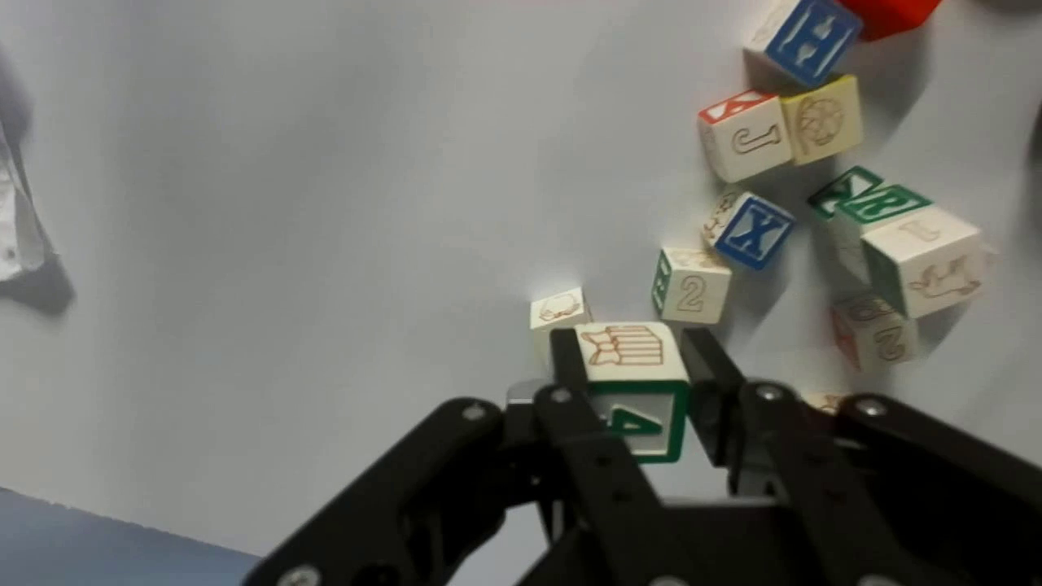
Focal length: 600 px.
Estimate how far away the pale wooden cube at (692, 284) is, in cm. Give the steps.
Real size ~ 3.7 cm
Opposite edges: (654, 280), (728, 289)
Size in the image = sqrt((728 - 654)**2 + (289 - 280)**2) = 75 px
Depth = focal length * real size / size in the image = 600 * 3.7 / 75 = 29.6 cm
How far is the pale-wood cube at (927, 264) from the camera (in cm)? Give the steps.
Real size ~ 3.9 cm
Opposite edges: (911, 216), (943, 308)
Size in the image = sqrt((943 - 911)**2 + (308 - 216)**2) = 97 px
Depth = focal length * real size / size in the image = 600 * 3.9 / 97 = 24.1 cm
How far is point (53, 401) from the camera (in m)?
0.390
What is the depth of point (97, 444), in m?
0.406
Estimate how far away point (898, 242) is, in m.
0.236
